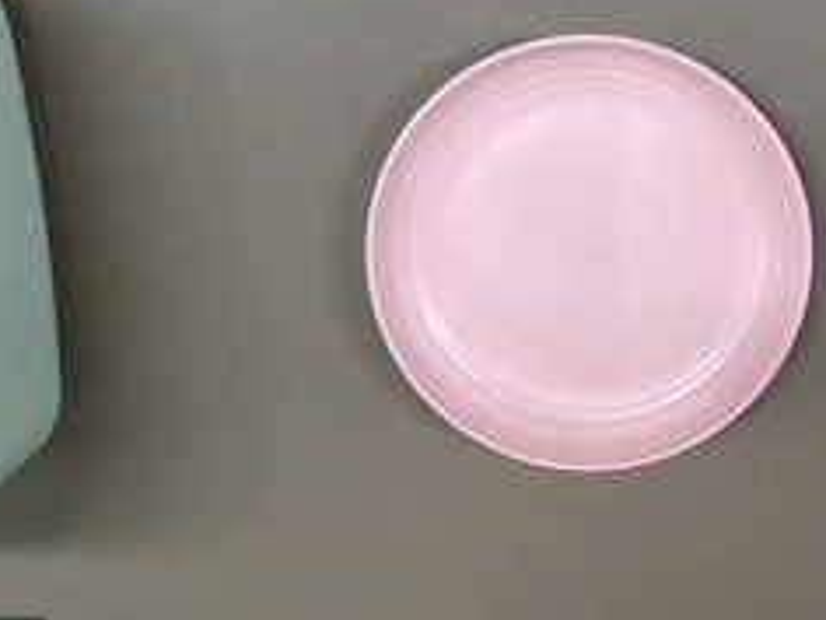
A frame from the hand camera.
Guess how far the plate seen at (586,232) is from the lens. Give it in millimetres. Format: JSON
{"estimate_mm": 625}
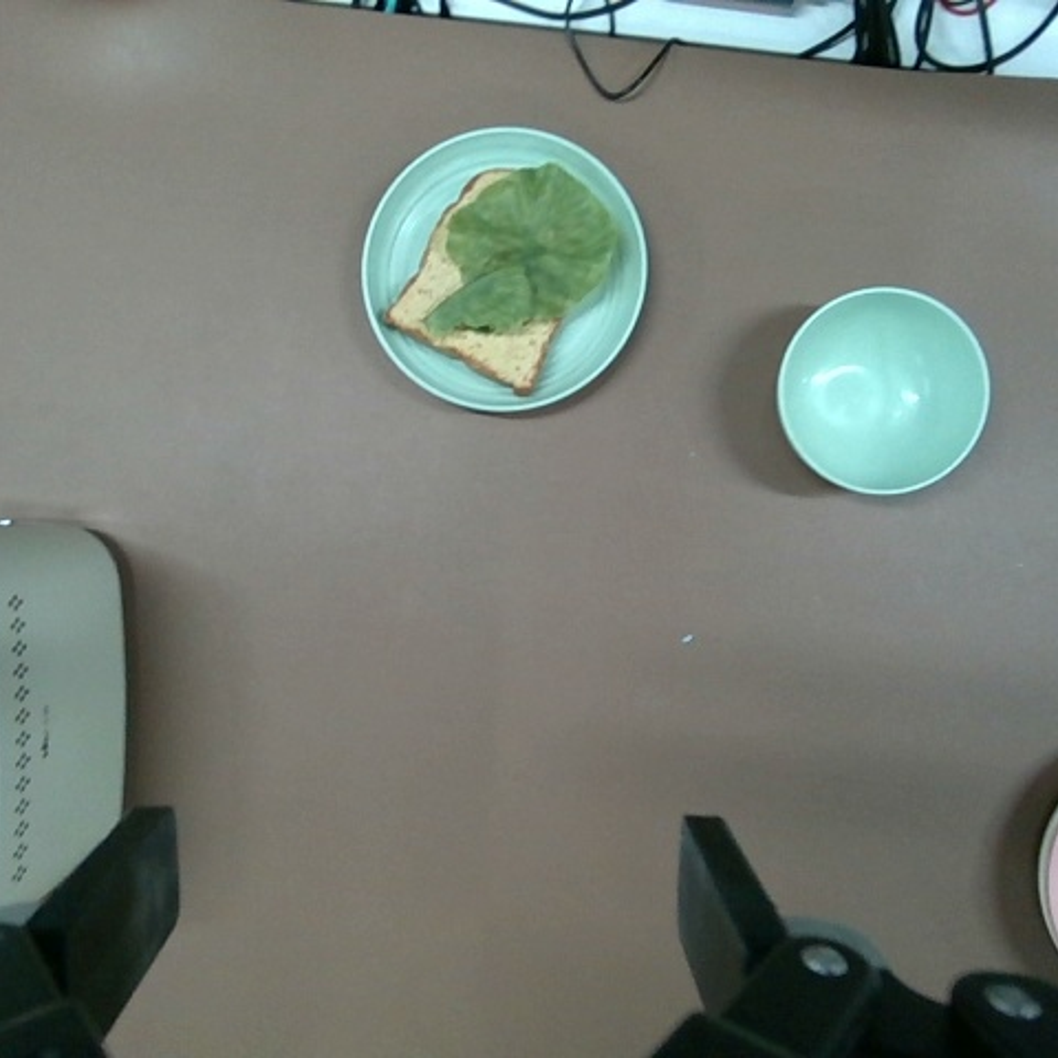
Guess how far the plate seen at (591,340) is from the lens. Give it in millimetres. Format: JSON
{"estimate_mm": 605}
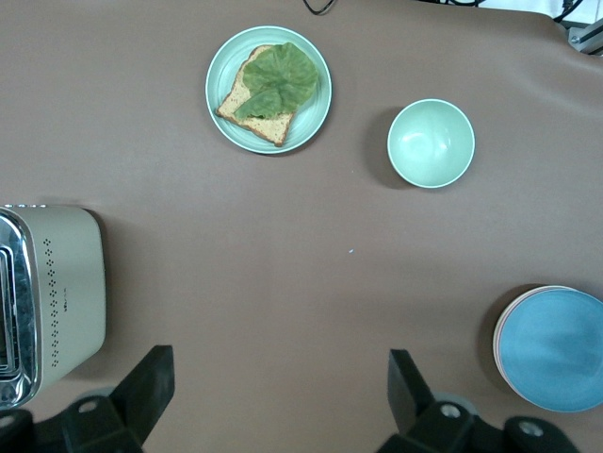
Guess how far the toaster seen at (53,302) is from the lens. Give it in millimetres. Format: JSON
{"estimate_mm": 467}
